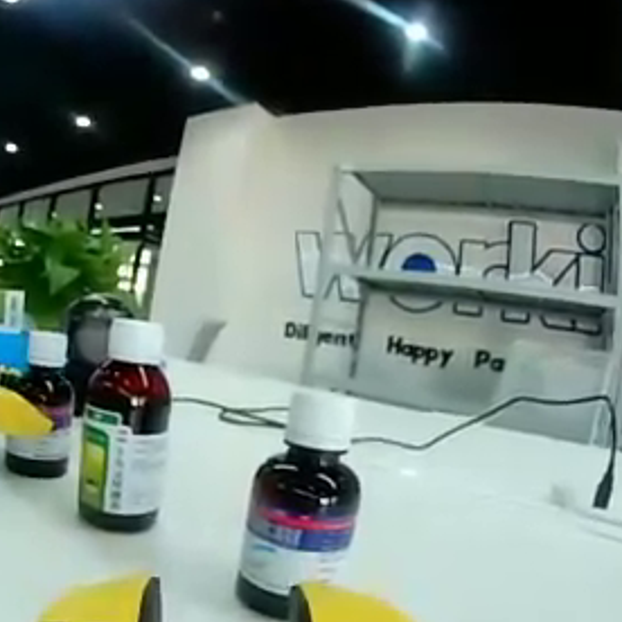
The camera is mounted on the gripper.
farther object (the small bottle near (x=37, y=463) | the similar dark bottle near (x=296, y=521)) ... the small bottle
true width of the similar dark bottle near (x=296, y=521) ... 1.7 inches
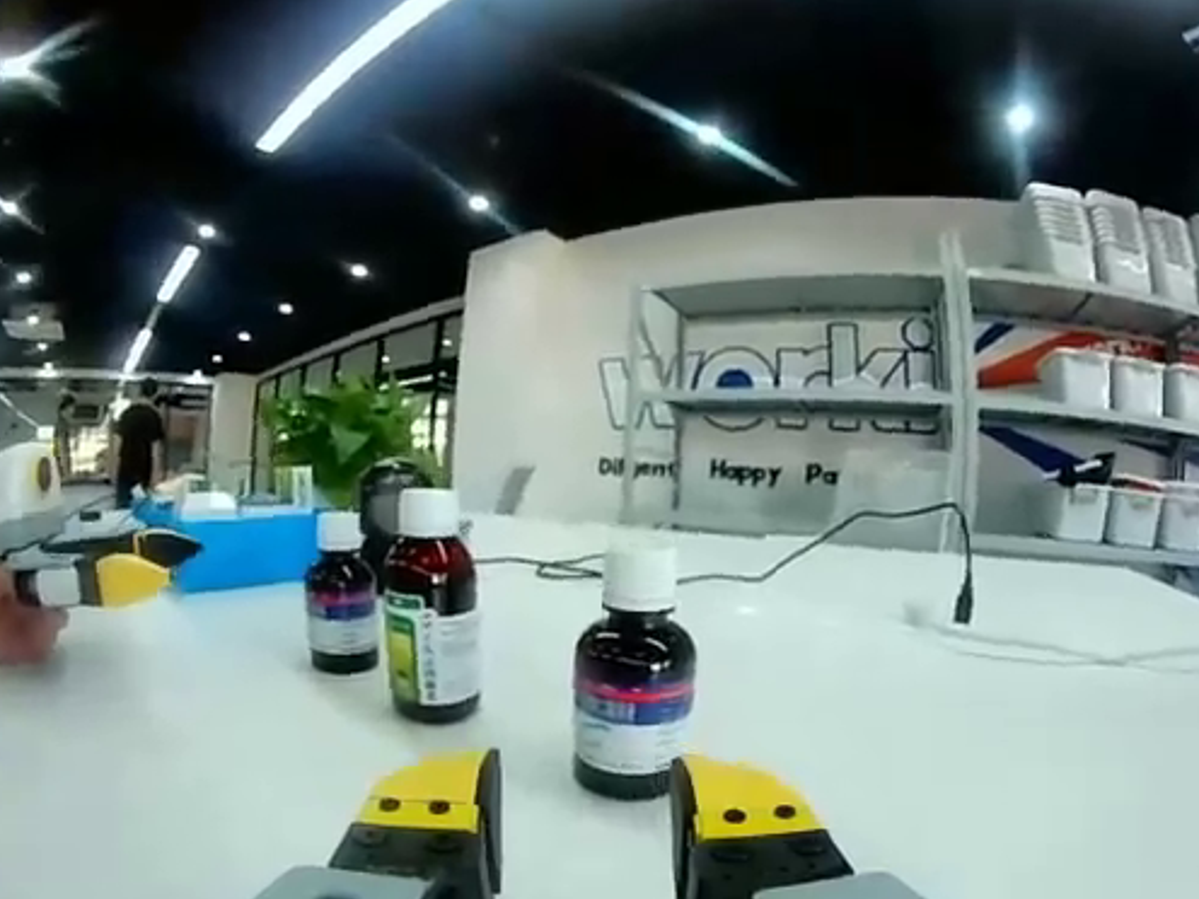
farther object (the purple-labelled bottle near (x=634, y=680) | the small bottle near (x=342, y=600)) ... the small bottle
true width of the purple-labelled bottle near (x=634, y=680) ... 1.8 inches
